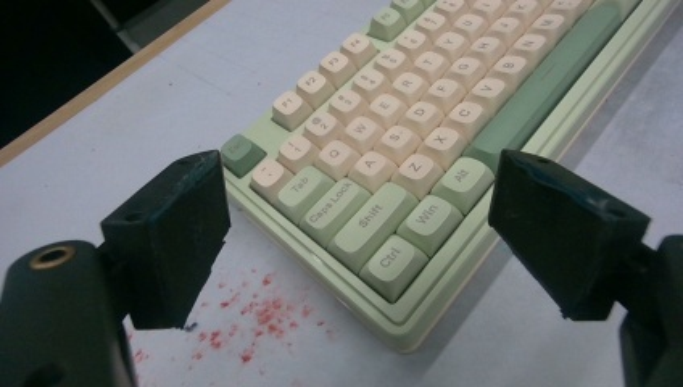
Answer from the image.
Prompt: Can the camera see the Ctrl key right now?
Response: yes

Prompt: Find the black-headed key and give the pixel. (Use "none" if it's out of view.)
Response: none

